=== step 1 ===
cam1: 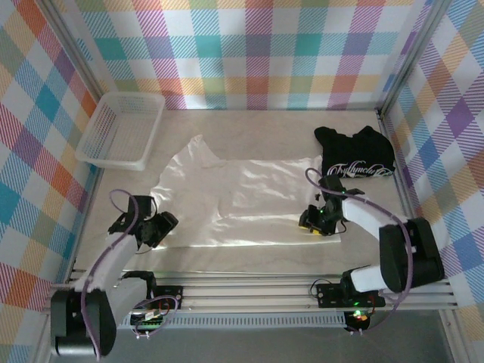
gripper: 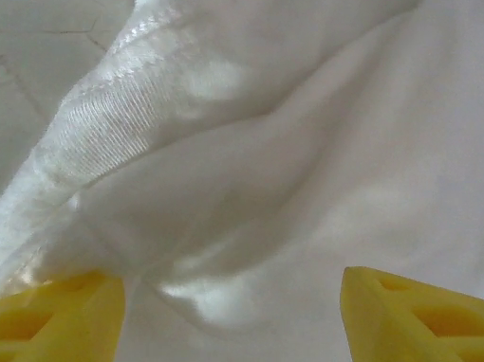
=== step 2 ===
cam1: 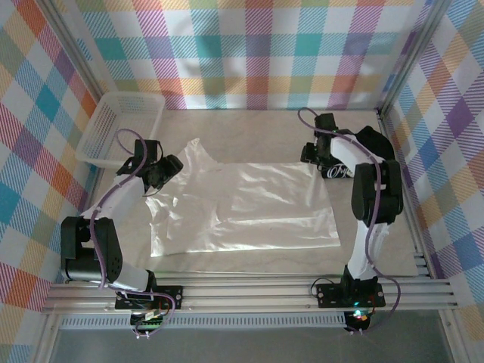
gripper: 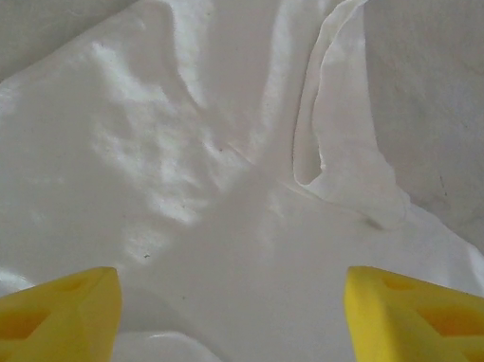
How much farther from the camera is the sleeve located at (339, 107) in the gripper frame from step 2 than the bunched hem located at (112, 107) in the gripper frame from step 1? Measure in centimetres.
16.3cm.
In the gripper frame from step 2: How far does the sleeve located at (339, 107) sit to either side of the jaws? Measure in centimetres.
7.4cm right.
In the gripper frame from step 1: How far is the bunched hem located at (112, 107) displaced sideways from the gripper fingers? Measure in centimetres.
2.8cm left.
